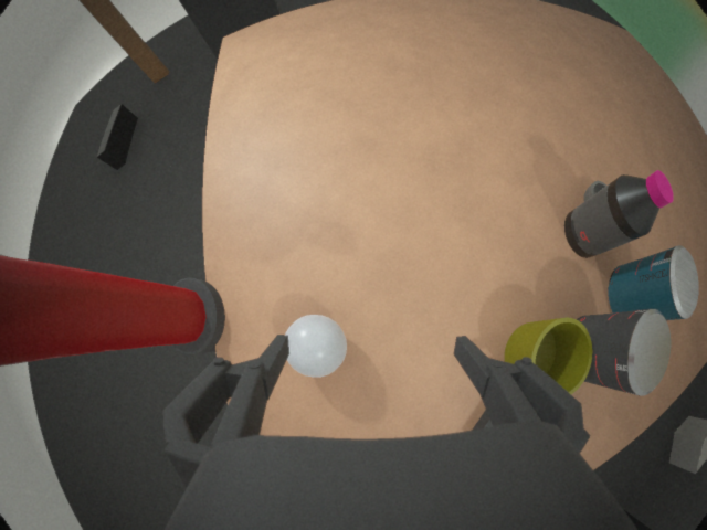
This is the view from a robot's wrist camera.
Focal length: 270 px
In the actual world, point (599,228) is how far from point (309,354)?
0.30 m

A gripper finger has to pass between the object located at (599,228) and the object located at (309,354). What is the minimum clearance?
0.27 m

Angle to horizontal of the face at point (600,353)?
90 degrees

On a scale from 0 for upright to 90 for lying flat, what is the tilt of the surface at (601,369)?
0 degrees

